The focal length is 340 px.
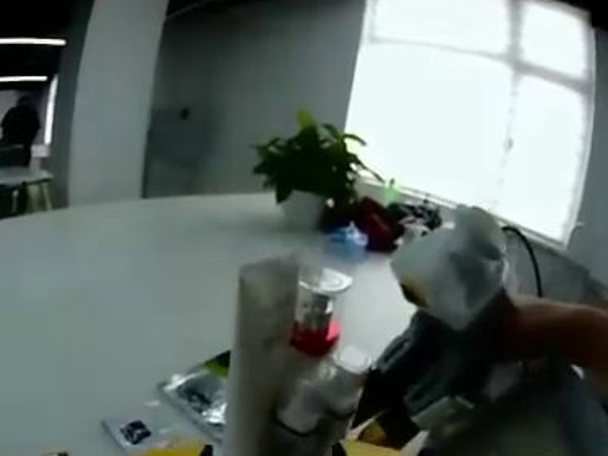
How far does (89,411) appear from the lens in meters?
0.238

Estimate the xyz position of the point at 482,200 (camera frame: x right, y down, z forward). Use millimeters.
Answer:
(1173, -231, 2057)

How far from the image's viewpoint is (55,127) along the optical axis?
2.272m

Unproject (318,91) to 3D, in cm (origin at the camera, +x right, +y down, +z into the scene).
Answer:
(13.3, -106.1, 252.3)

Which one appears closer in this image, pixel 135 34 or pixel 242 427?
pixel 242 427

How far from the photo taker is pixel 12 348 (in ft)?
0.924

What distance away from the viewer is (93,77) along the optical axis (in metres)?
2.136

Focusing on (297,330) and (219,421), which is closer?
(297,330)

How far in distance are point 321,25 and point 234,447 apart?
9.462 ft

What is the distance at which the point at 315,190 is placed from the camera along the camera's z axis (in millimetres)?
1019

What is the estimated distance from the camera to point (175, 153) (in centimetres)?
325.5

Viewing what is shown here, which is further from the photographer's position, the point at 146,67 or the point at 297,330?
the point at 146,67

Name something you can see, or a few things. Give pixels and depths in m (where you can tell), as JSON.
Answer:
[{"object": "small clear bottle", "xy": [305, 417]}, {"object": "potted plant", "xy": [315, 169], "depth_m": 1.018}, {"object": "tall pale tube", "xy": [261, 354], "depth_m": 0.177}]

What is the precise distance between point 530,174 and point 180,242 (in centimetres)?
212.1

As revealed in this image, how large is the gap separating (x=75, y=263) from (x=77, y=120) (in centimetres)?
224.2

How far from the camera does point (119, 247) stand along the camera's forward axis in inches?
26.39

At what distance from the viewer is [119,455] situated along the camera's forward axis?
202mm

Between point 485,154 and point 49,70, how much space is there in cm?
564.4
